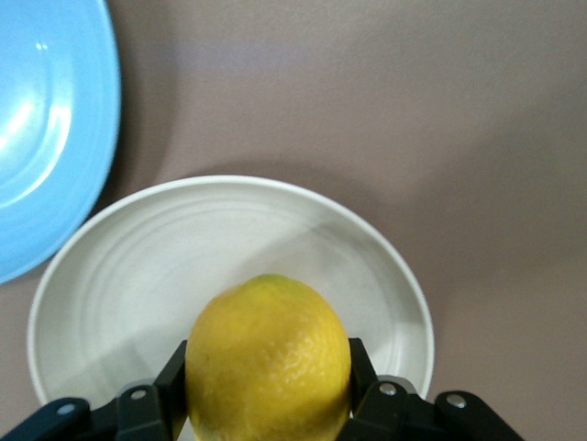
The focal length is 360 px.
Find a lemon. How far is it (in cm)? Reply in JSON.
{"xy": [268, 353], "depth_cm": 11.3}
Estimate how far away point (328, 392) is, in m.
0.12
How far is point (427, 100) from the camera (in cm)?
14.8
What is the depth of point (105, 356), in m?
0.18
